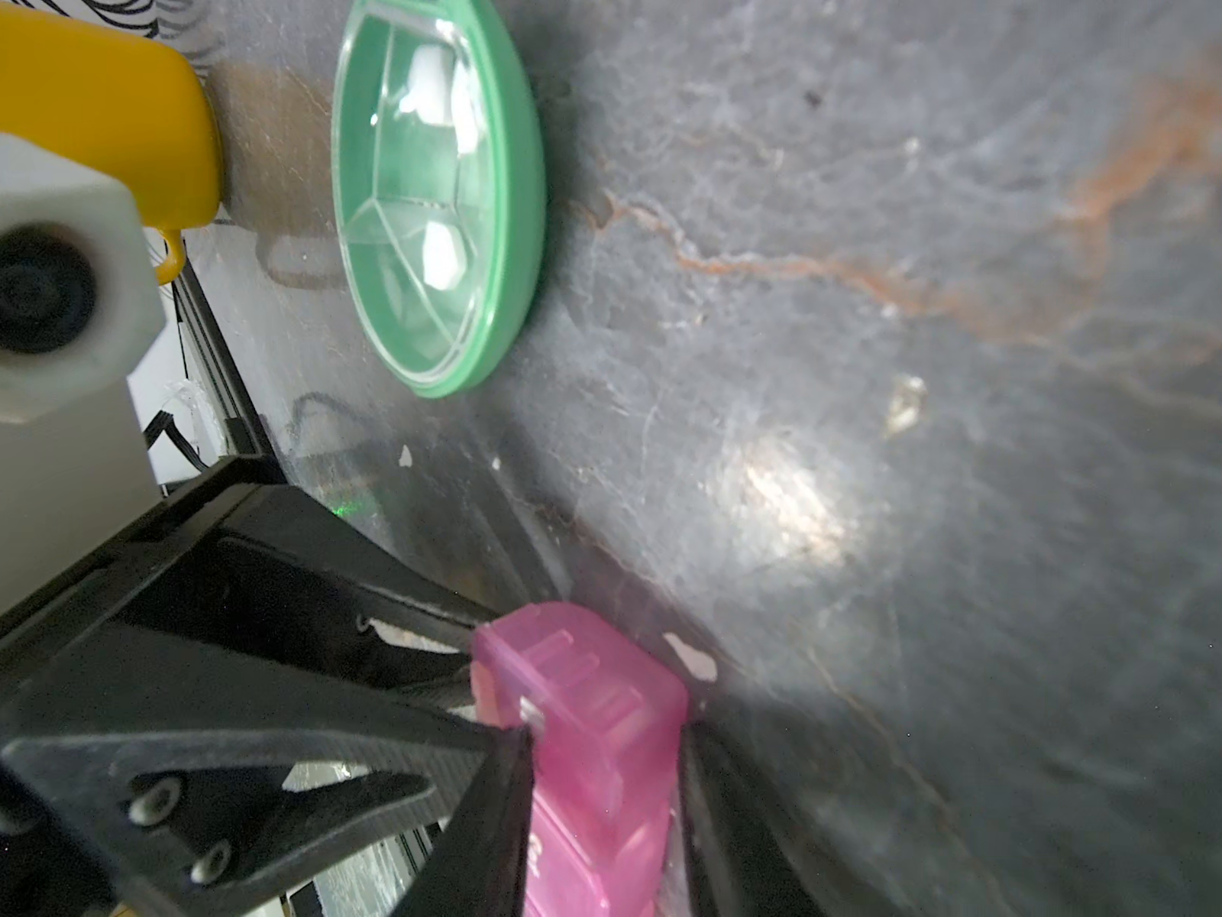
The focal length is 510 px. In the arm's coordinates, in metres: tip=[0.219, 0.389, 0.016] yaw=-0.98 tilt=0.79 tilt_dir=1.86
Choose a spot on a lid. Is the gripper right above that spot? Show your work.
Lid: at (434, 131)
Spot straight below the gripper: (609, 748)
Offset right in the picture ≈ -0.051 m
Offset up in the picture ≈ 0.105 m
Picture right, in the arm's axes = (cos(yaw), sin(yaw)) = (cos(-0.98), sin(-0.98)) = (0.557, -0.830)
Picture up, in the arm's axes = (-sin(yaw), cos(yaw)) = (0.830, 0.557)
Move = offset right × picture right + offset up × picture up = -0.051 × (0.557, -0.830) + 0.105 × (0.830, 0.557) = (0.059, 0.101) m
Target = tip + move = (0.219, 0.389) + (0.059, 0.101) = (0.278, 0.490) m
Length of the move = √(0.059² + 0.101²) = 0.117 m
Lined up (within 0.02 m)? 0.117 ≥ 0.02, so no
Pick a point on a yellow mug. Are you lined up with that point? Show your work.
Yellow mug: at (98, 93)
Spot straight below the gripper: (609, 748)
Offset right in the picture ≈ -0.282 m
Offset up in the picture ≈ 0.159 m
Picture right, in the arm's axes = (cos(yaw), sin(yaw)) = (cos(-0.98), sin(-0.98)) = (0.557, -0.830)
Picture up, in the arm's axes = (-sin(yaw), cos(yaw)) = (0.830, 0.557)
Move = offset right × picture right + offset up × picture up = -0.282 × (0.557, -0.830) + 0.159 × (0.830, 0.557) = (-0.025, 0.323) m
Target = tip + move = (0.219, 0.389) + (-0.025, 0.323) = (0.194, 0.712) m
Length of the move = √((-0.025)² + 0.323²) = 0.324 m
Lined up (within 0.02 m)? 0.324 ≥ 0.02, so no
